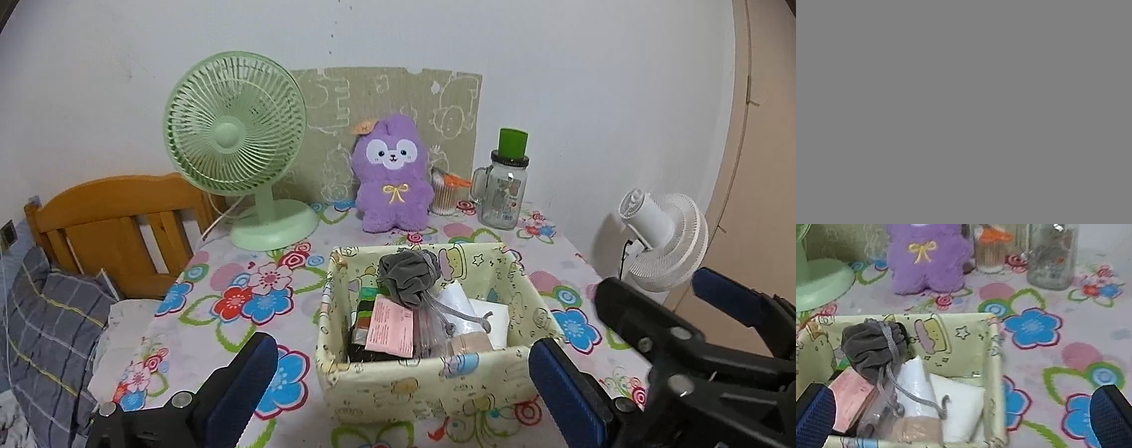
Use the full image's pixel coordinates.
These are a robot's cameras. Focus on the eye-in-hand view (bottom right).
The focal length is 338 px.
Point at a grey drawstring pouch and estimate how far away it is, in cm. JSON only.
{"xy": [874, 352], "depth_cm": 29.1}
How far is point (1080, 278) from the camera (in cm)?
56.0
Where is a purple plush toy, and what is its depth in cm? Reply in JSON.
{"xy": [923, 234], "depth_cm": 52.2}
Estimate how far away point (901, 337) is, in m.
0.307
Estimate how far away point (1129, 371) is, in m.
0.368
